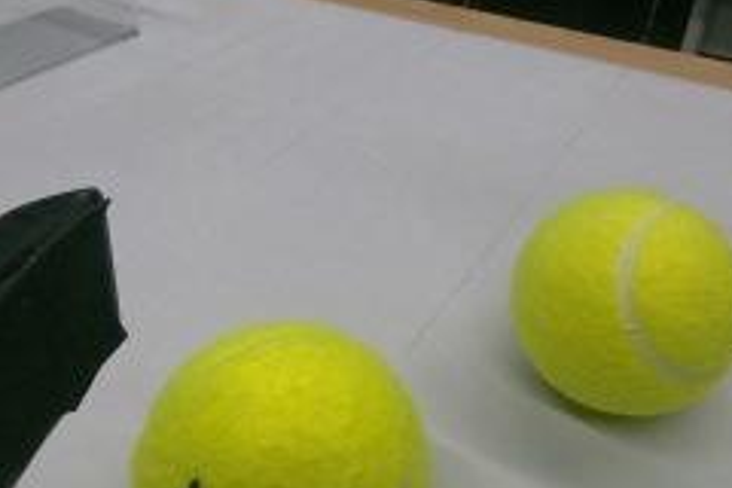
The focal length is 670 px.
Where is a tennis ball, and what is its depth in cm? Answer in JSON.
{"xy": [282, 446], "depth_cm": 12.4}
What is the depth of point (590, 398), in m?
0.184
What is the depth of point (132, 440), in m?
0.194
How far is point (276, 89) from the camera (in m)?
0.391
